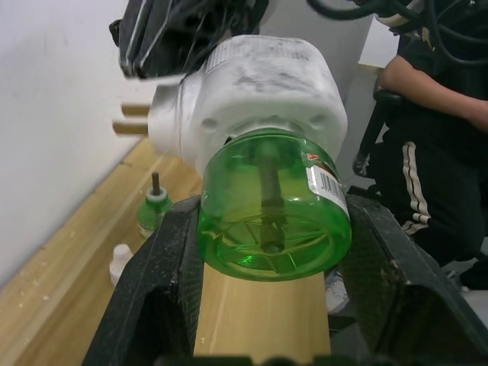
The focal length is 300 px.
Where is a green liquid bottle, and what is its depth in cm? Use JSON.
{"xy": [275, 224], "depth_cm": 7.4}
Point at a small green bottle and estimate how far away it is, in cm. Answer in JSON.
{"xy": [158, 203], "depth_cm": 31.8}
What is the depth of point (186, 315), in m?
0.064
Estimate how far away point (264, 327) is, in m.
0.260
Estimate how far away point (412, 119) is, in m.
0.864
